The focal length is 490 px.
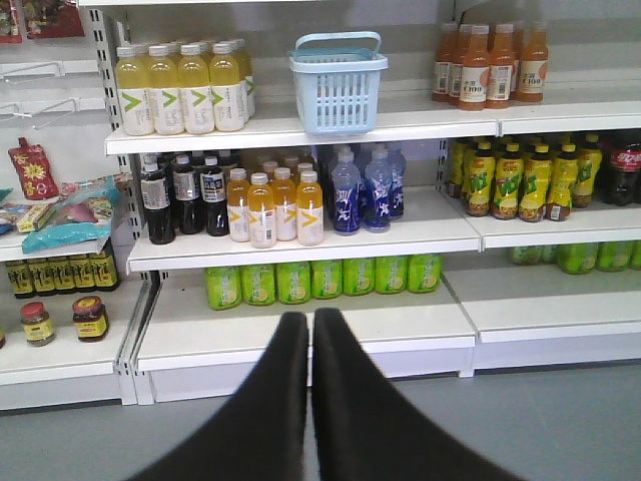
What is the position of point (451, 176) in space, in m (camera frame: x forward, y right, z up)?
(1.434, 0.417, 0.133)

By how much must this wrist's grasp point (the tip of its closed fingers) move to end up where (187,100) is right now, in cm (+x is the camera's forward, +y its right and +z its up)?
(89.4, -24.6, 28.1)

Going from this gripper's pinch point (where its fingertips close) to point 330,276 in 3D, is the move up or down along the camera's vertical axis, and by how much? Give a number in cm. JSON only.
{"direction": "down", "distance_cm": 11.4}

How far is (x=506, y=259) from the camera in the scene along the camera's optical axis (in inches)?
66.15

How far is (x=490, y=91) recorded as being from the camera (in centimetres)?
125.6

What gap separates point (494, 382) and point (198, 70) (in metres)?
1.13

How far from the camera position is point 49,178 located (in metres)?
1.37

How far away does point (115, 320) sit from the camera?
1365mm

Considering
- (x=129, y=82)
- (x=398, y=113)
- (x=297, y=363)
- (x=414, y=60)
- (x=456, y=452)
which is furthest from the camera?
(x=414, y=60)

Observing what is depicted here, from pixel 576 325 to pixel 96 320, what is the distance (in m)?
1.28

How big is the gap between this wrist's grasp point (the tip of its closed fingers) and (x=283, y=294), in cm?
122.5

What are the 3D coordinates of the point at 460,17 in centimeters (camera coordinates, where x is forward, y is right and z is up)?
(132.9, 41.0, 55.2)

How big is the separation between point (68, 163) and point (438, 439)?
151.9 cm

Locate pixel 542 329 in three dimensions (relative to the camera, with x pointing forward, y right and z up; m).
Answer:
(1.352, 0.639, -0.289)

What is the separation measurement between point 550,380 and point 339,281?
0.66 m

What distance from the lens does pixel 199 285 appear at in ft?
4.91

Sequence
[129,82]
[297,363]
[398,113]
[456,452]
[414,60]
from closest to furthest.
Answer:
[456,452] < [297,363] < [129,82] < [398,113] < [414,60]

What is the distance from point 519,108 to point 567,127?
0.14 m

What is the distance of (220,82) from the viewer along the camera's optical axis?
3.334 ft

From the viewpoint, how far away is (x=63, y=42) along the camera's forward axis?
1.28 meters

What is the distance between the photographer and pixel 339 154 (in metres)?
1.15

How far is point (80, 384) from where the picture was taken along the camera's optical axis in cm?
126.5

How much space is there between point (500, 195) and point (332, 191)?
0.49 m

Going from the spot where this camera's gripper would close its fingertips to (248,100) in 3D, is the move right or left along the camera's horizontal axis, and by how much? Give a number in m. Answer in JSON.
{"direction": "left", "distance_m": 0.131}

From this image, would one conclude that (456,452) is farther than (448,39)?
No

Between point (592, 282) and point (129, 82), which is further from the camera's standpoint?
point (592, 282)

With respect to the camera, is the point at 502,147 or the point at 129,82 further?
the point at 502,147
